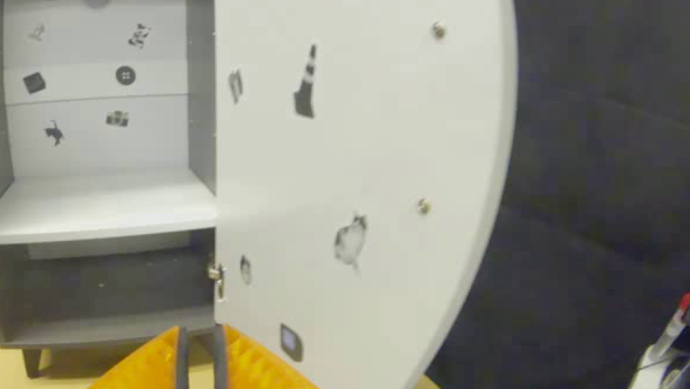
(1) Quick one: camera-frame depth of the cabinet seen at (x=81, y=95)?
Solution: 554 mm
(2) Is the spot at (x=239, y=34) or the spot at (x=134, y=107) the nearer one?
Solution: the spot at (x=239, y=34)
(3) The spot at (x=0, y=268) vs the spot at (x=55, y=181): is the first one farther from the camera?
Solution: no
